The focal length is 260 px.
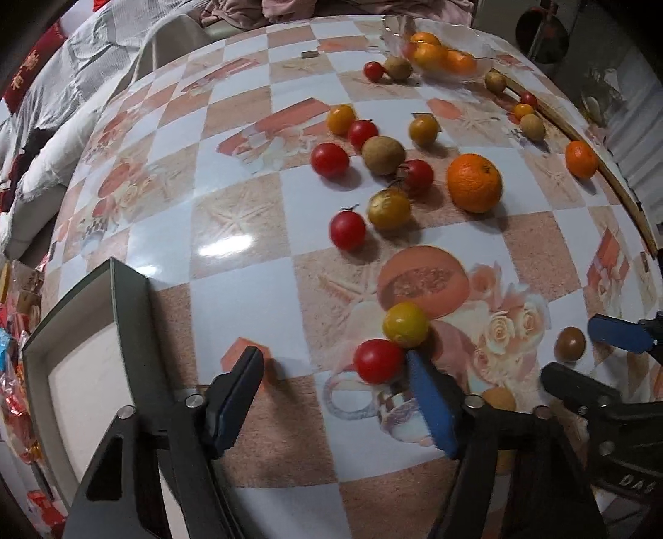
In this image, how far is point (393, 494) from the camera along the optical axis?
0.100 m

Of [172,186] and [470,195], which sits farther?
[172,186]

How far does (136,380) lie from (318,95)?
243 mm

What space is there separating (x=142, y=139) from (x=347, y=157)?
0.236 m

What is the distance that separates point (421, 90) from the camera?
6.97 inches

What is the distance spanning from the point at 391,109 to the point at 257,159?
114 millimetres

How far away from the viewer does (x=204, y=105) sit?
7.46 inches

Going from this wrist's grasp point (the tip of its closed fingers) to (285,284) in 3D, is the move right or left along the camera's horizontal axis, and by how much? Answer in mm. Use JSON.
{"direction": "left", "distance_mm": 25}

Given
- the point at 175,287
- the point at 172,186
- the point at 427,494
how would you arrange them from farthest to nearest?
1. the point at 172,186
2. the point at 175,287
3. the point at 427,494

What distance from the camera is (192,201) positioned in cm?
15.4

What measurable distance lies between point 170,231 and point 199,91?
196 mm

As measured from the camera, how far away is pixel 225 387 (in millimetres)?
78

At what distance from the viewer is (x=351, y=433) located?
11.2 cm

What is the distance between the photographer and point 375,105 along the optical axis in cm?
17.0

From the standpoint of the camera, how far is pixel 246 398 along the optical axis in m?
0.086

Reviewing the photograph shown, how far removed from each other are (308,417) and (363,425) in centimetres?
2.7

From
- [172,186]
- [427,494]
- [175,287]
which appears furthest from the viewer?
[172,186]

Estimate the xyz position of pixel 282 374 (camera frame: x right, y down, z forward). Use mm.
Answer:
(-26, 46, 122)

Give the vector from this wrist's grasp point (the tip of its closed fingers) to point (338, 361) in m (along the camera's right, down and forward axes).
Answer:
(0.003, 0.004, -0.008)

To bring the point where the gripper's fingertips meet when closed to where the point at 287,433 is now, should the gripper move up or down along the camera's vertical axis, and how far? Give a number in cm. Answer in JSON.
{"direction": "down", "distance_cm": 4.2}

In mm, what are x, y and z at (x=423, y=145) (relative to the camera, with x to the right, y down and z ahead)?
(64, -98, 156)

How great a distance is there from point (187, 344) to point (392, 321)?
4.49 inches

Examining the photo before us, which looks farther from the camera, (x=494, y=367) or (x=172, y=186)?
(x=172, y=186)

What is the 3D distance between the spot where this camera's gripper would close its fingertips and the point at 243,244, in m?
0.079

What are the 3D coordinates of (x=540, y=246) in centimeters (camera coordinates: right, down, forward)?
(14.1, -2.5, 13.2)

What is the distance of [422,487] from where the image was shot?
0.327 feet

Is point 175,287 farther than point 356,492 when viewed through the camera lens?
Yes
